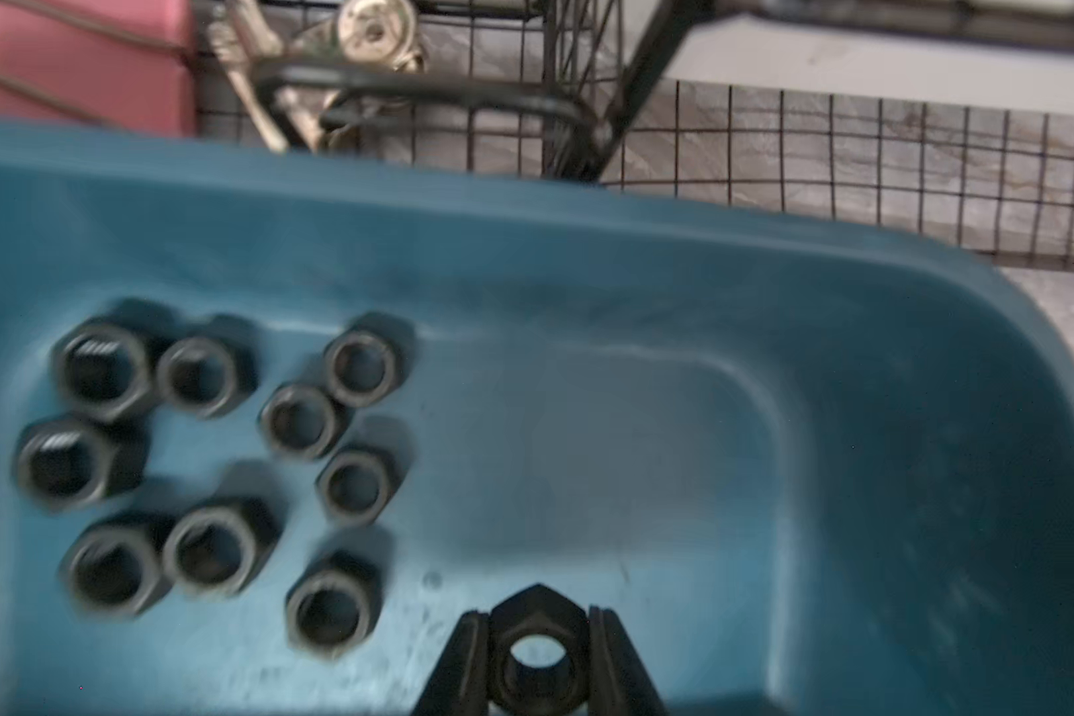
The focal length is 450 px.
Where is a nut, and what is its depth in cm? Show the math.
Location: (79, 461)
Edge pixels: (69, 415), (90, 503)
Size in pixels = sqrt((90 - 69)^2 + (503 - 415)^2) = 90 px
Physical size ≈ 2.0 cm
Depth = focal length * physical size / size in pixels = 450 * 2.0 / 90 = 10.0 cm
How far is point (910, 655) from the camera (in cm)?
10.9
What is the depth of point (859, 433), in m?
0.120
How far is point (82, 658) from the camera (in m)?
0.115
